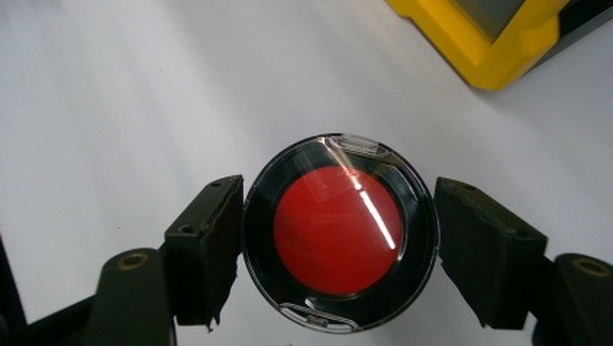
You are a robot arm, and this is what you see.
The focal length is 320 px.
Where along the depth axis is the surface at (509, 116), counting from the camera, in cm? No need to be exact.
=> 18 cm
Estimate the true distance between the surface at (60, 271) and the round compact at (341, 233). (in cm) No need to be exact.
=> 19 cm
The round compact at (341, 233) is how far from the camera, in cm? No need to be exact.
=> 8 cm
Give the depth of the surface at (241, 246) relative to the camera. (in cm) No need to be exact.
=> 9 cm
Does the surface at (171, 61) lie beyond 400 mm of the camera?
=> no
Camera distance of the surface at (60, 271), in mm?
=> 184 mm
